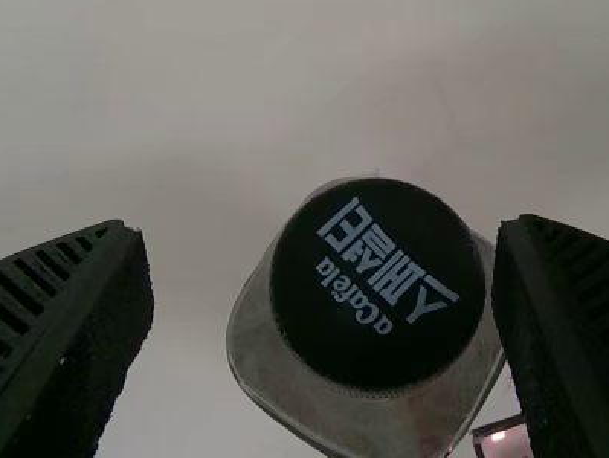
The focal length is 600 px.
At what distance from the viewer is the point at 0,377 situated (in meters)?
0.083

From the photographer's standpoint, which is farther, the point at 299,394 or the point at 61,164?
the point at 61,164

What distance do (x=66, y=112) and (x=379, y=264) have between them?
0.255m

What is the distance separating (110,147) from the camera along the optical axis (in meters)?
0.306

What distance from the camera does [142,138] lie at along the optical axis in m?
0.306

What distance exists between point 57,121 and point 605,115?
0.915 ft

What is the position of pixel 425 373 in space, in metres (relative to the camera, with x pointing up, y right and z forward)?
(-0.025, 0.021, 0.105)

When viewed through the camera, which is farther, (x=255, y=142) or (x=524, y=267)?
(x=255, y=142)

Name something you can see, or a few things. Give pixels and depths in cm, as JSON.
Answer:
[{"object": "black-capped coffee bottle", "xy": [377, 283], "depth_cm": 10.8}]

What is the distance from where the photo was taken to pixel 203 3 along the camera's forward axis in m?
0.324

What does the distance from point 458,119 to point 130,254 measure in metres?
0.216

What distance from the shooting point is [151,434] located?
0.268 meters

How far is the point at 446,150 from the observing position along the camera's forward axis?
287 mm

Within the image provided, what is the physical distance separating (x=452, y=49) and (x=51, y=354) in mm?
267

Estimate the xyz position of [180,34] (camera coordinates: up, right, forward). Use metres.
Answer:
(0.105, -0.066, 0.320)

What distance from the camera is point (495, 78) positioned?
0.295 m

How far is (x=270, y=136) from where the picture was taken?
299 millimetres

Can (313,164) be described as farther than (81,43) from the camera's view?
No
